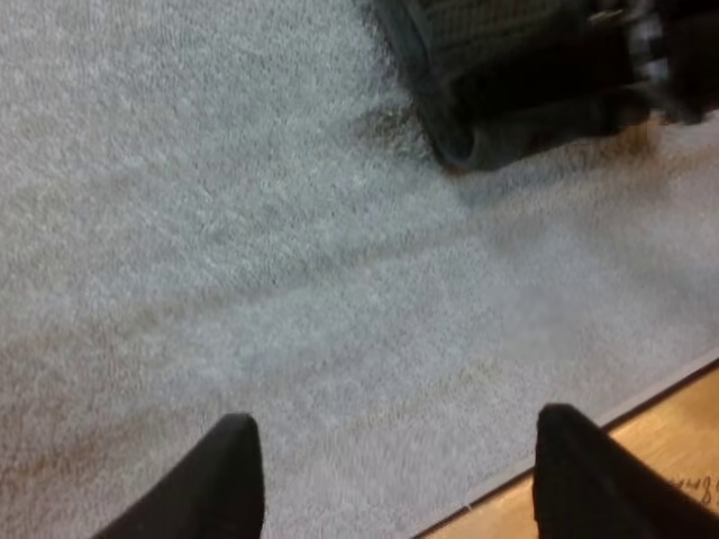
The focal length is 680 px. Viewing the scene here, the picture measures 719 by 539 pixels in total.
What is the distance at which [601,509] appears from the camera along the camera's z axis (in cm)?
8.4

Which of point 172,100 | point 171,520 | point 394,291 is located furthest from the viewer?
point 394,291

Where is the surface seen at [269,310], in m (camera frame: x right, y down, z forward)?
(-0.050, 0.014, 0.326)

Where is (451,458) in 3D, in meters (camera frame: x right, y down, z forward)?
(0.040, 0.092, 0.357)

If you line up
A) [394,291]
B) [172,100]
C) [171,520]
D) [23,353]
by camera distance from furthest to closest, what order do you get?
[394,291] → [172,100] → [23,353] → [171,520]

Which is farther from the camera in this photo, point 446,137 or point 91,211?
point 446,137

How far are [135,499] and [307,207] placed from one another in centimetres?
15.4

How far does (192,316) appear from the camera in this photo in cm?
31.1

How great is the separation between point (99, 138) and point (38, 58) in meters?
0.042

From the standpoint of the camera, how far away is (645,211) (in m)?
0.437

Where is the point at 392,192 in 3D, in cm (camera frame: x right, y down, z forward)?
(1.0, -4.7, 36.2)

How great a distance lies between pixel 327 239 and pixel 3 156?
0.146 meters

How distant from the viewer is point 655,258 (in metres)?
0.436

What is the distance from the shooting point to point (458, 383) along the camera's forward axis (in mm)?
365

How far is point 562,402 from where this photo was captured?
39.2 centimetres

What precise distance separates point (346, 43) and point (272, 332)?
15.8 cm

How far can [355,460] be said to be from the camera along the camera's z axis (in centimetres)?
33.5

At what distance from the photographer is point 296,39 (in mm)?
350

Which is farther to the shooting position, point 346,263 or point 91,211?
point 346,263

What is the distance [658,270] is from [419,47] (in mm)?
206

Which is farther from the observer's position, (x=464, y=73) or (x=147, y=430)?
(x=464, y=73)

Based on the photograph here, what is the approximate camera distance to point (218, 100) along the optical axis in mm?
329

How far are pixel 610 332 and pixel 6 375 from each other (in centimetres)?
32.0
